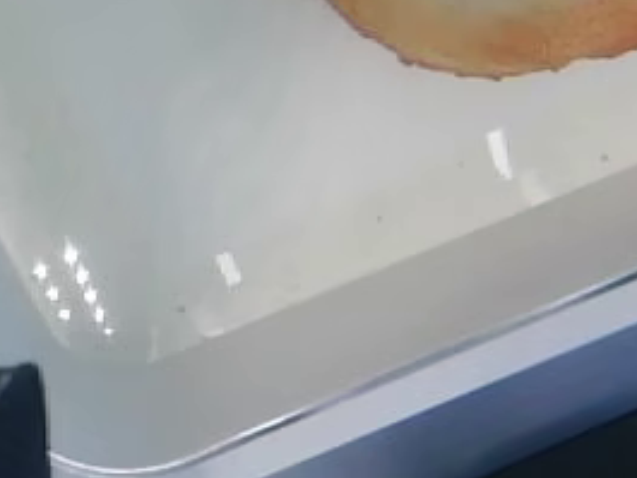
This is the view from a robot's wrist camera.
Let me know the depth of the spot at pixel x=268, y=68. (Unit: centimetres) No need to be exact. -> 23
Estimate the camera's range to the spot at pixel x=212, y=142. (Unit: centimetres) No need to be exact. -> 23
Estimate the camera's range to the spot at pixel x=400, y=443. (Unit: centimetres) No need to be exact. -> 57
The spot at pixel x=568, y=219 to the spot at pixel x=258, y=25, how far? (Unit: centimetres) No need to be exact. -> 8
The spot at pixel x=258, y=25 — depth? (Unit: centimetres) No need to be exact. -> 22
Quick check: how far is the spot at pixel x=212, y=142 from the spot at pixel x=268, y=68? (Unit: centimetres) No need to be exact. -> 2
